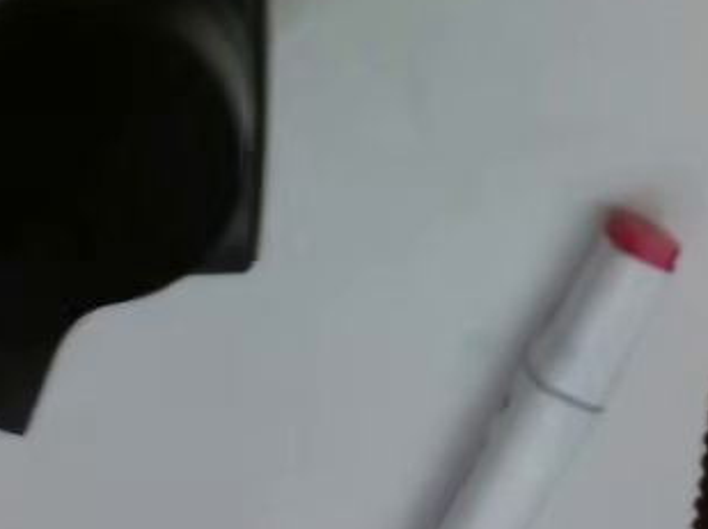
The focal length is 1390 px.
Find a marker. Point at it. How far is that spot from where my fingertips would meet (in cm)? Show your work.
Where the fingertips would meet: at (293, 425), depth ≈ 12.4 cm
Marker: at (571, 365), depth ≈ 28.4 cm
Forward = object depth - fingertip depth = 28.4 - 12.4 = 16.0 cm
Right of the fingertips ≈ 6.1 cm
Down from the fingertips ≈ 2.6 cm
Distance = √(forward² + right² + down²) = √(16.0² + 6.1² + 2.6²) = 17.3 cm
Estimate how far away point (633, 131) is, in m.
0.270
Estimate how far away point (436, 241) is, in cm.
27.7
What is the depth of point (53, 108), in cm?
13.1
